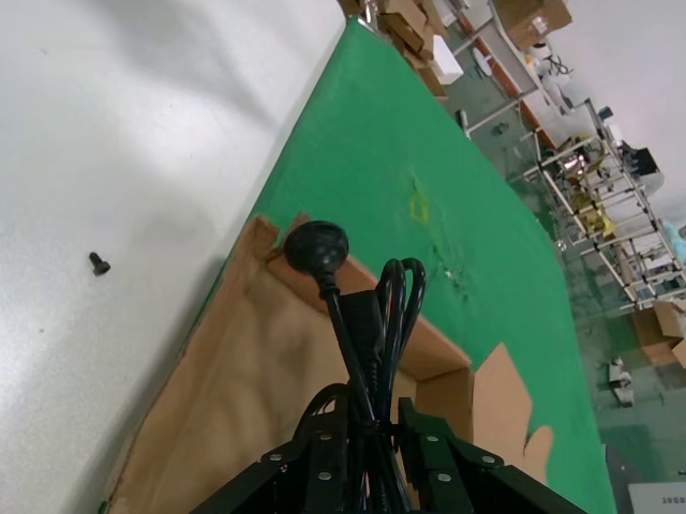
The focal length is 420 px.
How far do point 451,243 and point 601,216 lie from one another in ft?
13.909

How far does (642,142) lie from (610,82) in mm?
726

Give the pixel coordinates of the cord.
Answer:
[366, 332]

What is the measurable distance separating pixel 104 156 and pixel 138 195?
1.15 inches

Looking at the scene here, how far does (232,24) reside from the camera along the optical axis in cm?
38.8

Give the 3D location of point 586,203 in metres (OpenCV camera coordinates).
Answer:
(2.410, -0.556, 4.160)

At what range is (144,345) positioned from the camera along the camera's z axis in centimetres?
21.9

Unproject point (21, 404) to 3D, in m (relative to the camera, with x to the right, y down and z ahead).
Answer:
(-0.137, 0.061, 0.176)

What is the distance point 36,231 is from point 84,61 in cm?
12.6

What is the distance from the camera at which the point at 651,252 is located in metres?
4.611

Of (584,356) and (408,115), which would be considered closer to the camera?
(408,115)

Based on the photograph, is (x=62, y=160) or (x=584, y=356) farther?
(x=584, y=356)

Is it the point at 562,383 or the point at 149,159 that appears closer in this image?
the point at 149,159

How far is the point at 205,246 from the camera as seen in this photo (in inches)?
10.64

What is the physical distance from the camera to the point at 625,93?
158.61 inches

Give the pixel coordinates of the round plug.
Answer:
[317,247]

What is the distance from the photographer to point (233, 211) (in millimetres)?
298

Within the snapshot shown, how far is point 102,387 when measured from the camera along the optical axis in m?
0.199

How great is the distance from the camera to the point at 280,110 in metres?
0.386
